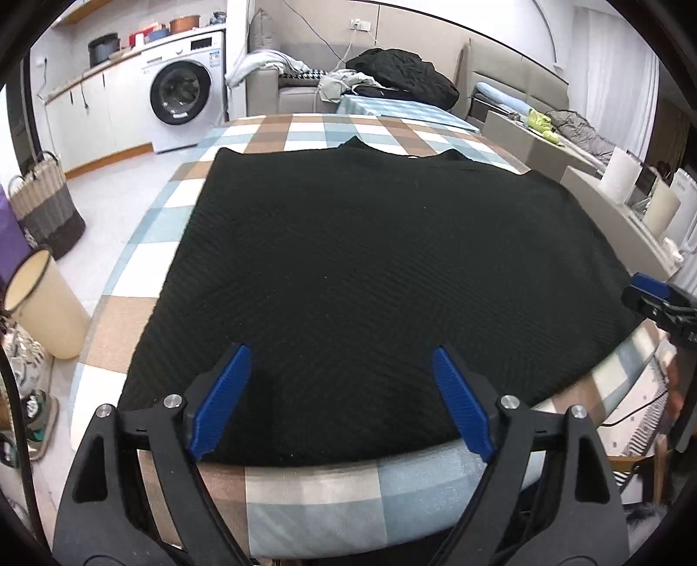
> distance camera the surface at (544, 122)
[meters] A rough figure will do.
0.87 meters
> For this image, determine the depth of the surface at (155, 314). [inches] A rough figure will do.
6 inches
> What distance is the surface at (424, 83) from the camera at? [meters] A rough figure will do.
1.61 meters
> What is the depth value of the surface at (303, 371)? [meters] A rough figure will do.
0.15 meters
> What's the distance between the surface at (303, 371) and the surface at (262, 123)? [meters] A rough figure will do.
0.63 meters
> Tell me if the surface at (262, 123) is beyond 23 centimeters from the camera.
yes
